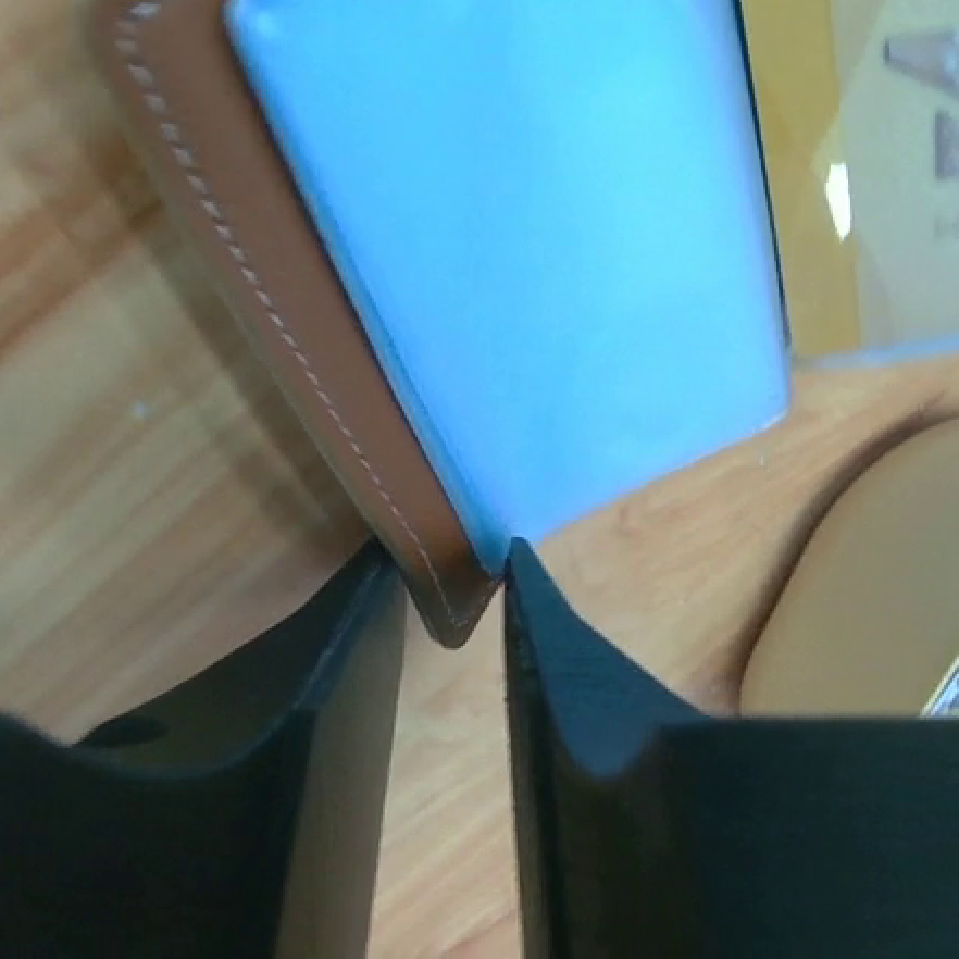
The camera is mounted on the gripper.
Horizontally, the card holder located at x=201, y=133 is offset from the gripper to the left.
